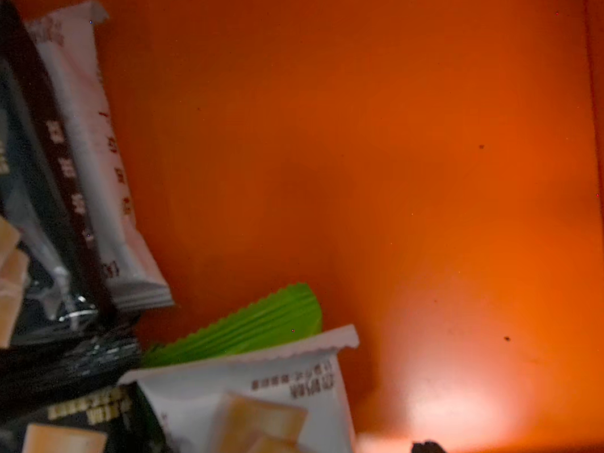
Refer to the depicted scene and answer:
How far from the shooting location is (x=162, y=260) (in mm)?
115

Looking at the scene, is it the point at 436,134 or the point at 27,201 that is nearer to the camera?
the point at 27,201

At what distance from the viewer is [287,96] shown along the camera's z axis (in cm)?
11.0

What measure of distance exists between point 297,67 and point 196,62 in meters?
0.03

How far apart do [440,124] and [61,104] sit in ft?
0.33

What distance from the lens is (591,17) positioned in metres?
0.10

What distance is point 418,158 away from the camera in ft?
0.36

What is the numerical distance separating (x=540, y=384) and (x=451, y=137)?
74 mm

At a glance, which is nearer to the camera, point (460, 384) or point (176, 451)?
point (176, 451)

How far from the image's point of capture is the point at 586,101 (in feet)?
0.35

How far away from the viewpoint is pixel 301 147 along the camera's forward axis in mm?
111

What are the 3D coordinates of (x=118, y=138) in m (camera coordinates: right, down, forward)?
(-0.054, -0.024, 0.112)

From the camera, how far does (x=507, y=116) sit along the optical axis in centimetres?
10.9

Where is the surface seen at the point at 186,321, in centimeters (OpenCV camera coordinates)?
(-3.6, 2.8, 11.6)

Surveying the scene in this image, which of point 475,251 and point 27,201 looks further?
point 475,251

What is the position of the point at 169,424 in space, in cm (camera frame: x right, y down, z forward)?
(-3.1, 4.4, 8.7)

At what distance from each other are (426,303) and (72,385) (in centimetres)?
9.7

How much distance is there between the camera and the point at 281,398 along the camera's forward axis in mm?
87

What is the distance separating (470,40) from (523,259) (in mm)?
59

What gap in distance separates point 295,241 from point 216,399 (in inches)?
1.82

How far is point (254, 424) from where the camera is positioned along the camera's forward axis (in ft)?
0.28
